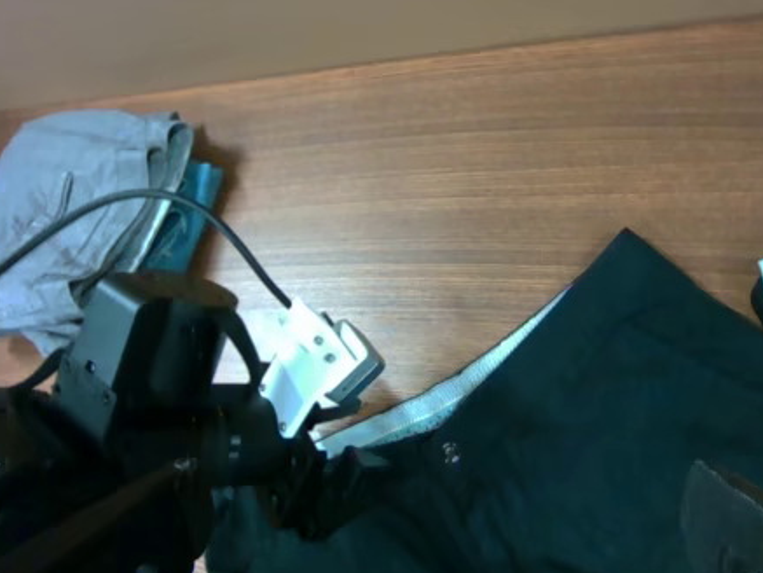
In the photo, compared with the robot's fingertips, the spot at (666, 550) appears lower.
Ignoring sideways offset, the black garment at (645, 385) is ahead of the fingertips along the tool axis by 28 centimetres.
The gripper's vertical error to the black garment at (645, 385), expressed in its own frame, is 17 centimetres down.
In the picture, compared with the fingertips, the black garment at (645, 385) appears higher.
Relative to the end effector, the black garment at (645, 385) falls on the right.
